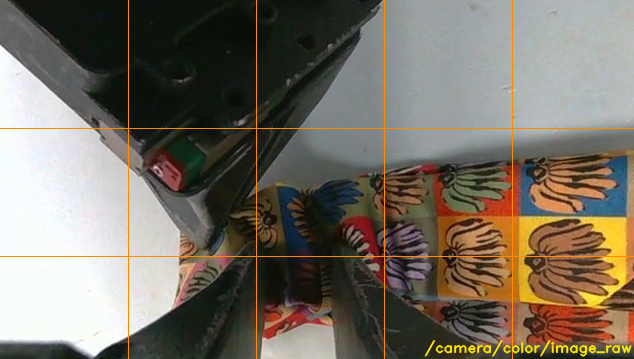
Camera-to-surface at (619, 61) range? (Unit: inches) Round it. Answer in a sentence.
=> It's about 5 in away.
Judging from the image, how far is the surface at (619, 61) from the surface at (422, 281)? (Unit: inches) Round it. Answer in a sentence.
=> It's about 3 in.
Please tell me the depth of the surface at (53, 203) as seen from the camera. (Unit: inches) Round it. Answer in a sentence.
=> It's roughly 10 in from the lens.
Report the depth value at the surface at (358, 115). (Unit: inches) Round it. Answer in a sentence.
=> It's 6 in away.
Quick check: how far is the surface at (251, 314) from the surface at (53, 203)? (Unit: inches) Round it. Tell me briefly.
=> approx 6 in
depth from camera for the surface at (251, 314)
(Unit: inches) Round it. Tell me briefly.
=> Around 5 in.
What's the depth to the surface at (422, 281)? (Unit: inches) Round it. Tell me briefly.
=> Maybe 5 in.
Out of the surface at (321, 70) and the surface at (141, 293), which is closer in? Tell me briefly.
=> The surface at (321, 70).
